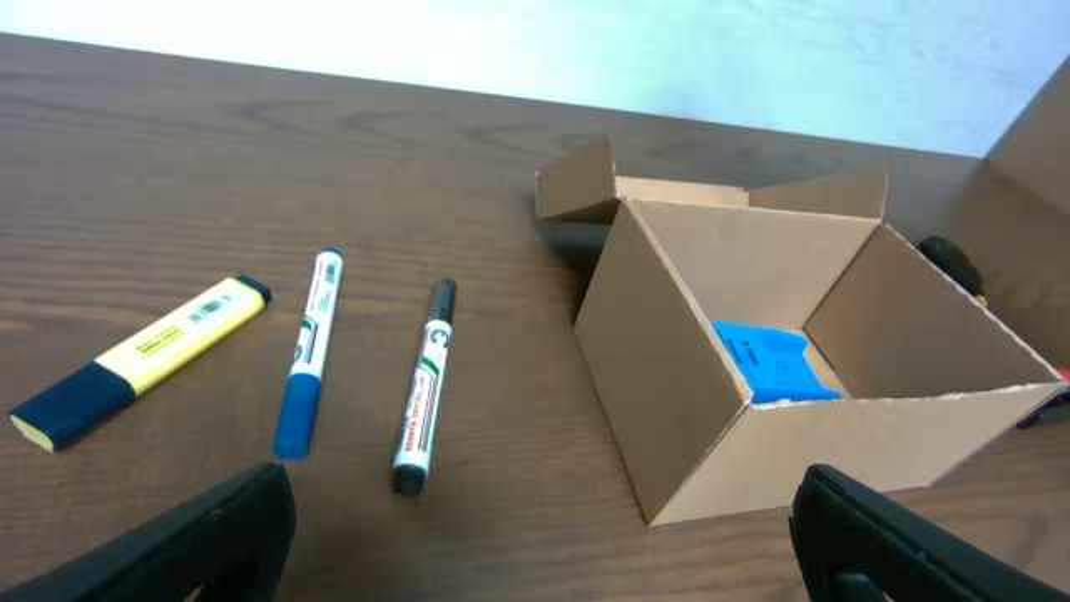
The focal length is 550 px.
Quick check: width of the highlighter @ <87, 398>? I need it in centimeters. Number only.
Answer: 2.4
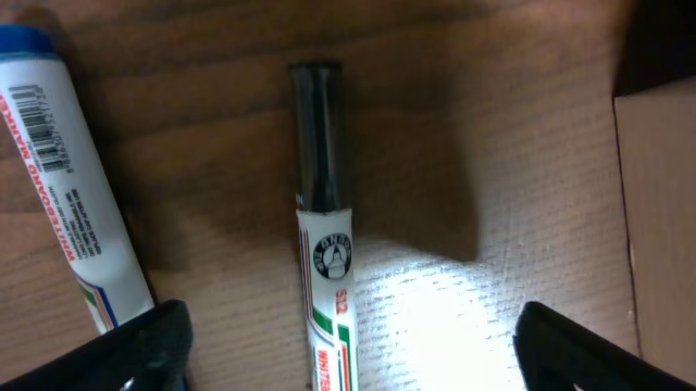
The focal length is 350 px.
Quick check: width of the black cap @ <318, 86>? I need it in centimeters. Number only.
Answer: 1.2
